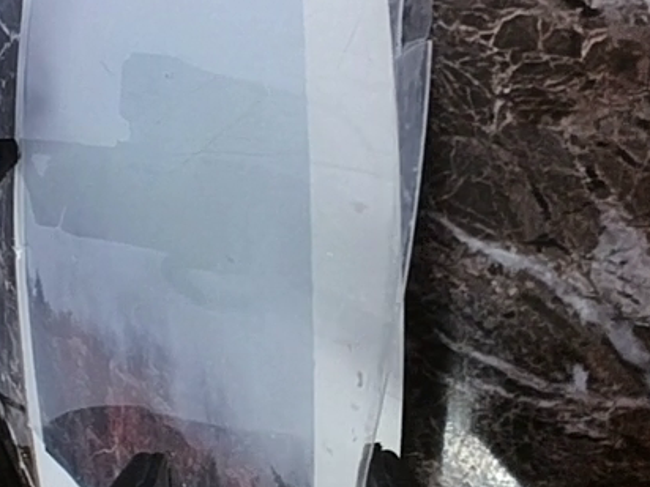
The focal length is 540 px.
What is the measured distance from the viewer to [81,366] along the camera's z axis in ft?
0.81

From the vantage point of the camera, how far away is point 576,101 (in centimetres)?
8.8

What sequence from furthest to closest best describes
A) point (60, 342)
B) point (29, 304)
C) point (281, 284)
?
point (29, 304)
point (60, 342)
point (281, 284)

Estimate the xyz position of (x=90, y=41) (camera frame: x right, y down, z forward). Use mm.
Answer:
(-108, -93, 222)

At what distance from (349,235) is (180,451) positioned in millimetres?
112

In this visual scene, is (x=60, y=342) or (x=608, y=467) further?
(x=60, y=342)

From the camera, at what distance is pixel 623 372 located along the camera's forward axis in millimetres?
85

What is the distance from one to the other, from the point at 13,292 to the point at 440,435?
1.147 ft

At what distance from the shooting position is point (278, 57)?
0.13 metres

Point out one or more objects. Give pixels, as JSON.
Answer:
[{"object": "clear sheet", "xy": [410, 60]}]

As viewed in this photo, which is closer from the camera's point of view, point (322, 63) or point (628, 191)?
point (628, 191)

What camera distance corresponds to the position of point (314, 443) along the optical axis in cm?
13.3

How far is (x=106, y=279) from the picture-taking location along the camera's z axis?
21.5cm

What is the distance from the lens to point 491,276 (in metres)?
0.10

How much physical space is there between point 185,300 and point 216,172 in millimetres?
45

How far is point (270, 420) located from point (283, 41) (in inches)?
4.00

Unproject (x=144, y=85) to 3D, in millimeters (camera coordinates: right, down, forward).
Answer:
(-66, -58, 184)

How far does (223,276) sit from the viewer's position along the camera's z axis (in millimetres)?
155
